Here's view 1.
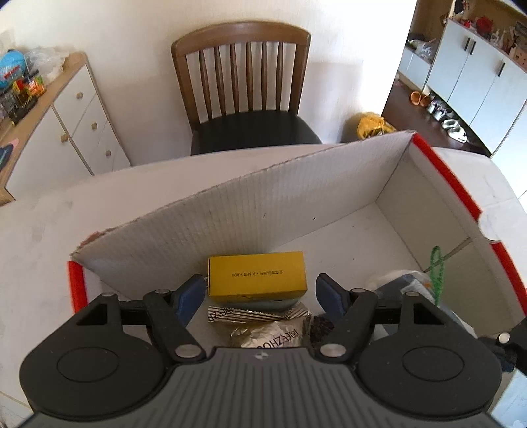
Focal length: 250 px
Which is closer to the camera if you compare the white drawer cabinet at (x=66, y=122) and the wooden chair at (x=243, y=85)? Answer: white drawer cabinet
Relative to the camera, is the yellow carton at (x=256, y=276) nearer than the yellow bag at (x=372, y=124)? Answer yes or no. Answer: Yes.
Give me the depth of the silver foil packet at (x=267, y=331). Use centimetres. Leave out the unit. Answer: 16.0
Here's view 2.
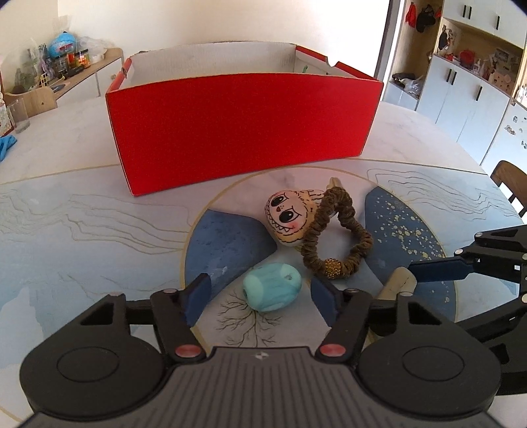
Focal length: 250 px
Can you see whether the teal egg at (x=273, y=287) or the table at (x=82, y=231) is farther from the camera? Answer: table
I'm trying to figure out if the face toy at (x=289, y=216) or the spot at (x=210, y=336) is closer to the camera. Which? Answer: spot at (x=210, y=336)
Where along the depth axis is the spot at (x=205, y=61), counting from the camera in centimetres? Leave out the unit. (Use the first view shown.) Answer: 68.7
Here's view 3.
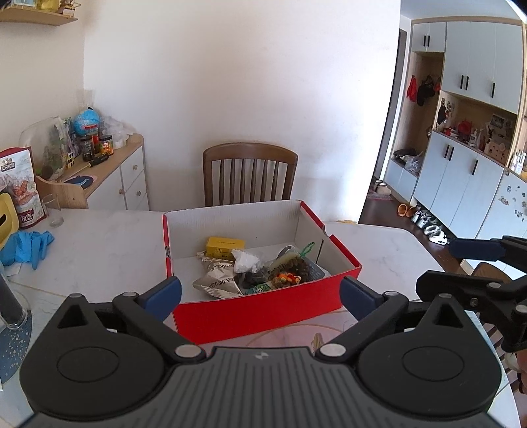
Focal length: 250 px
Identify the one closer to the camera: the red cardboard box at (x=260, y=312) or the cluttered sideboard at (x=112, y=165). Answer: red cardboard box
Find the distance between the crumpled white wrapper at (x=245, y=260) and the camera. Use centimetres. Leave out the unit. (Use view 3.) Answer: 41.5
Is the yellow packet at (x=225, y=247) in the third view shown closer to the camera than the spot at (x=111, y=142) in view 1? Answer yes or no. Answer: Yes.
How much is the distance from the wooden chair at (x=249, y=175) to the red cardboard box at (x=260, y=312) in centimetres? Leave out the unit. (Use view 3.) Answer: 97.5
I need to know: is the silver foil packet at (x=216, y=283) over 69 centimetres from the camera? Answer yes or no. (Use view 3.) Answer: No.
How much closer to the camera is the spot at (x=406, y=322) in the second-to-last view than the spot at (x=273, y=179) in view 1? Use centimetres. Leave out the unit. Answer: 8.4
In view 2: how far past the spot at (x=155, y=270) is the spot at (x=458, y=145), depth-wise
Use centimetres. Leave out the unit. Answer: 24.7
